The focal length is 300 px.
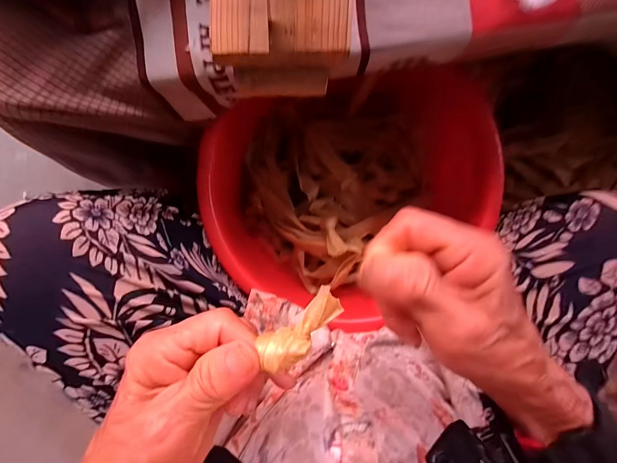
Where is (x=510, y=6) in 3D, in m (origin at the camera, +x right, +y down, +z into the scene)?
(0.146, -0.163, 0.217)

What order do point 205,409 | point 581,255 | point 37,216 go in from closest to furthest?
1. point 205,409
2. point 37,216
3. point 581,255

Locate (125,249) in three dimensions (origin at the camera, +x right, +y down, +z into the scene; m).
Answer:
(-0.134, 0.013, 0.220)

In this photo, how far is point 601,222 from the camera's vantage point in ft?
0.82

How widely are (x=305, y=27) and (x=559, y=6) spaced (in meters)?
0.19

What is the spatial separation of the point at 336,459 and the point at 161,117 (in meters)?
0.29

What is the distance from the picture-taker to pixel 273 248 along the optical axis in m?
0.41

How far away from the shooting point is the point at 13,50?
0.21 metres

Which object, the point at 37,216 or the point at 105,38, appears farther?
the point at 105,38

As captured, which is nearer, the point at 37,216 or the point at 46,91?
the point at 37,216

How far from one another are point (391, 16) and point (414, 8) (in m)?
0.02

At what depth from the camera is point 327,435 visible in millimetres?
210

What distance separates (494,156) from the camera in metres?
0.32

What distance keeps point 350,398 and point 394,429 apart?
36mm

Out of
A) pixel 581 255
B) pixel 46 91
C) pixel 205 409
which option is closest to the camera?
pixel 205 409

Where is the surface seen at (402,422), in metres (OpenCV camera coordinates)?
(0.070, 0.142, 0.223)

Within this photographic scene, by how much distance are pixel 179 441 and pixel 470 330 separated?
13.7cm

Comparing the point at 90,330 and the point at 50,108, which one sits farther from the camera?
the point at 50,108

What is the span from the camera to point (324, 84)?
204 millimetres

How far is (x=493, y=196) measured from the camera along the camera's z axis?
323 millimetres

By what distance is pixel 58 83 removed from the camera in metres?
0.21

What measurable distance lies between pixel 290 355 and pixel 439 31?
24.3 centimetres

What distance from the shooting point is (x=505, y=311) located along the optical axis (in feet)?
0.44
